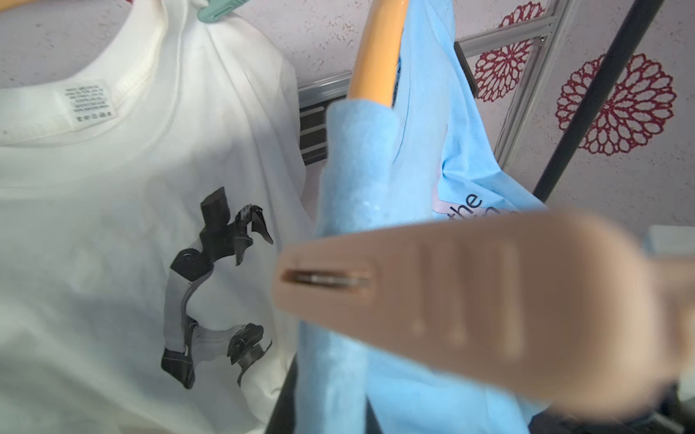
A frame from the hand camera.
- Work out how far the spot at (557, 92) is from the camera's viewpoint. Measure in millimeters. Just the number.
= 720
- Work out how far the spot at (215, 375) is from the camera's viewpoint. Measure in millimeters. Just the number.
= 310
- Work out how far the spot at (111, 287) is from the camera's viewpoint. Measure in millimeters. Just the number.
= 176
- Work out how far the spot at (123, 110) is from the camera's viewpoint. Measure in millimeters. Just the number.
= 172
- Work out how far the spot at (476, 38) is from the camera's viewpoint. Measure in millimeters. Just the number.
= 577
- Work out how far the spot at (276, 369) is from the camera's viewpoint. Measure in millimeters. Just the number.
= 234
